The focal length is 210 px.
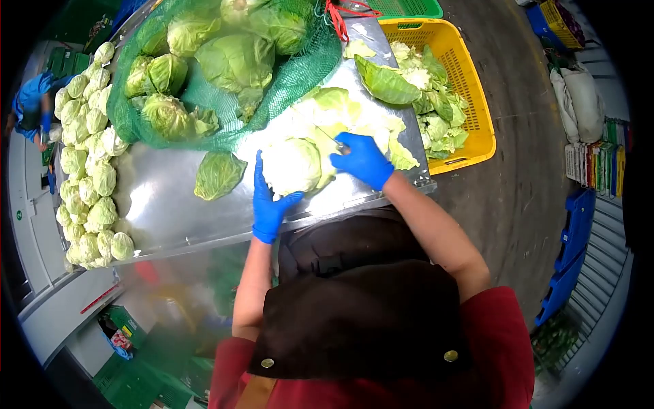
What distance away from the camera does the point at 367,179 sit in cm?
34.2

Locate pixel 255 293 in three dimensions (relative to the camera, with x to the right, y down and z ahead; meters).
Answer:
(-0.117, 0.173, 0.347)

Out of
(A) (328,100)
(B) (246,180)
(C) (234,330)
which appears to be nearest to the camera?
(C) (234,330)

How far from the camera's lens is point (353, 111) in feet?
1.454

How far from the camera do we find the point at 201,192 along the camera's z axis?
1.560 feet

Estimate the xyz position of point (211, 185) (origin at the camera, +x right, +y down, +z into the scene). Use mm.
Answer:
(-263, -36, 461)

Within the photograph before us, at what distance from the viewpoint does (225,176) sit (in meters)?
0.467

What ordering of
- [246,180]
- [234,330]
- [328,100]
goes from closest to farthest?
[234,330], [328,100], [246,180]

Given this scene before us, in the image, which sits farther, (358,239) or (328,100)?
(328,100)

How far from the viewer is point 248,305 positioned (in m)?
0.338

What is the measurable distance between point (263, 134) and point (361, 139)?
257mm

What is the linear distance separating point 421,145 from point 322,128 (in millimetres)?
242

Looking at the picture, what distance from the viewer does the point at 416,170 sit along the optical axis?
0.468 m

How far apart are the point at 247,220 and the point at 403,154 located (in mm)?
425

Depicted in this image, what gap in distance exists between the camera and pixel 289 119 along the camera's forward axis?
1.524ft

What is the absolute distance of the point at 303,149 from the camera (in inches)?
14.39

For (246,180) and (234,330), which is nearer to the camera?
(234,330)

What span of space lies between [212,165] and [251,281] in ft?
0.942

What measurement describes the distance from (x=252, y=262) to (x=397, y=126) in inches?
16.66

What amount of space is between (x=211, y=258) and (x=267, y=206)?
1209 millimetres

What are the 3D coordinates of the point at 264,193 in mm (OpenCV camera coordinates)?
(-102, -12, 384)

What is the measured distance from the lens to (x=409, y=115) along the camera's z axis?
43.7 cm
